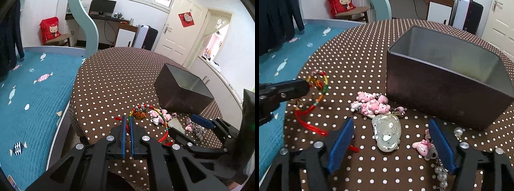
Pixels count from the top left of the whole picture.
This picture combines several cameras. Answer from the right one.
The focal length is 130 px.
Input: How wide does the hand have to open to take the jade pendant at (387,132)? A rough figure will do.
Output: roughly 28 millimeters
